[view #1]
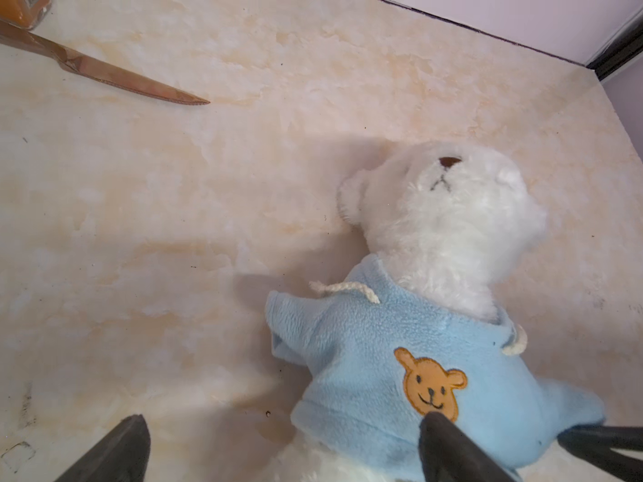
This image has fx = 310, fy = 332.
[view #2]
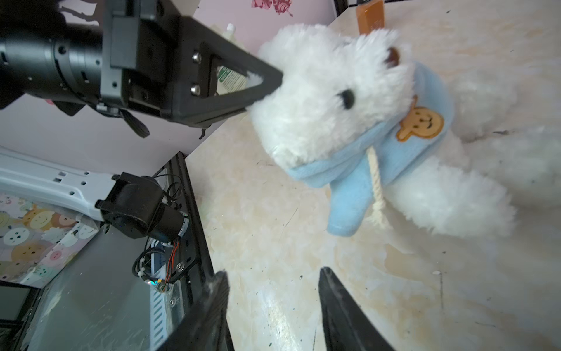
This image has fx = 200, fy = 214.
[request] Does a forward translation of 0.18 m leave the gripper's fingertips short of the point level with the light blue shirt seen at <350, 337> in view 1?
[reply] No.
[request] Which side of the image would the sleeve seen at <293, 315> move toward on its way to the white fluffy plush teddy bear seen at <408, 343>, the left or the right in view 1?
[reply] Right.
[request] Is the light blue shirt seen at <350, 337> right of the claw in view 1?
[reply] Yes.
